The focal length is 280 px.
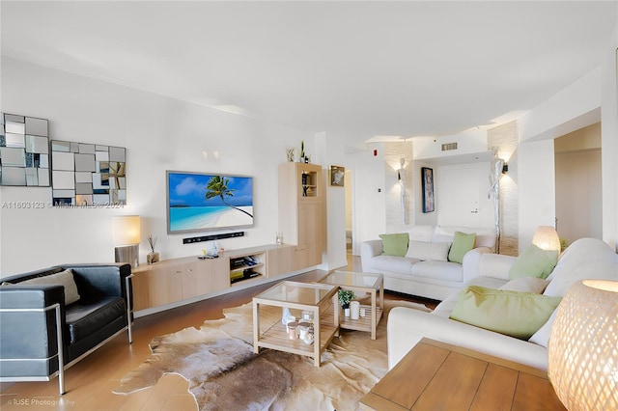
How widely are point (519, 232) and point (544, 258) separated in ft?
9.96

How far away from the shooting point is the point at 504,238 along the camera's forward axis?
5105 millimetres

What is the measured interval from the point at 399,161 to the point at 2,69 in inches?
240

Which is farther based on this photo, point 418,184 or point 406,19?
point 418,184

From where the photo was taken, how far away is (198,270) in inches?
131

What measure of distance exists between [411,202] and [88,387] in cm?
600

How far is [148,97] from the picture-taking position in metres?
3.26

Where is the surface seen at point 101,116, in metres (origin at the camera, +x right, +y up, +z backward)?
(-2.20, 0.95, -2.94)

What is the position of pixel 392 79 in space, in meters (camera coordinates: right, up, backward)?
(0.91, 1.37, -3.00)

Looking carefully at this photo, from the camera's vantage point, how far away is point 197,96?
3.44 metres

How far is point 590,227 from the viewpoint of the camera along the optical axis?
570cm

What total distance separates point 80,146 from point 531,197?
639cm

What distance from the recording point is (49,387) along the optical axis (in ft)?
6.44

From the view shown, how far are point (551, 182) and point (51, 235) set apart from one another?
22.0 ft

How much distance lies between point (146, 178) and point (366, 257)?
9.99ft

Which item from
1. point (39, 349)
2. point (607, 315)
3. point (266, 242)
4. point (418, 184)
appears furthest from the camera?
point (418, 184)

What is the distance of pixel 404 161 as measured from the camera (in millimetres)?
6133

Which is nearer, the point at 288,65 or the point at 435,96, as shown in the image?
the point at 288,65

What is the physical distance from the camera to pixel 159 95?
336 cm

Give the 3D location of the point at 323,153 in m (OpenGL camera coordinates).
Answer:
(0.26, 0.97, -5.21)

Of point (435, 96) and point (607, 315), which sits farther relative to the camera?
point (435, 96)

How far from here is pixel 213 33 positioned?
213 cm

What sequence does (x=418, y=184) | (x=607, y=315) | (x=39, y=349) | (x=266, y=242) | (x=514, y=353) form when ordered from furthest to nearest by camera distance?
(x=418, y=184) → (x=266, y=242) → (x=39, y=349) → (x=514, y=353) → (x=607, y=315)
